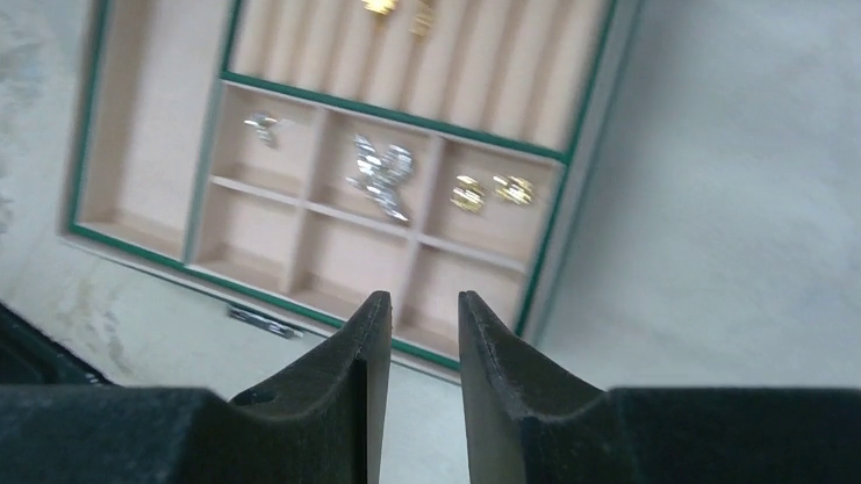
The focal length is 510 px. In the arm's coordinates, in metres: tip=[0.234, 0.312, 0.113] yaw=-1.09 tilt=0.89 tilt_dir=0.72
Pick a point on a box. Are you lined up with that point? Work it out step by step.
Box: at (342, 116)
Going straight down, the gripper lands at: (464, 281)
Gap right in the picture ≈ -0.048 m
Gap up in the picture ≈ 0.067 m
Picture right, in the arm's axes = (cos(yaw), sin(yaw)) = (cos(-1.09), sin(-1.09)) = (0.462, -0.887)
Picture up, in the arm's axes = (-sin(yaw), cos(yaw)) = (0.887, 0.462)
Move = gap right · picture right + gap up · picture up = -0.048 · (0.462, -0.887) + 0.067 · (0.887, 0.462) = (0.037, 0.074) m
Target = tip + move = (0.234, 0.312) + (0.037, 0.074) = (0.271, 0.386) m
Length of the move = √(0.037² + 0.074²) = 0.083 m
Lined up (within 0.02 m)? 0.083 ≥ 0.02, so no
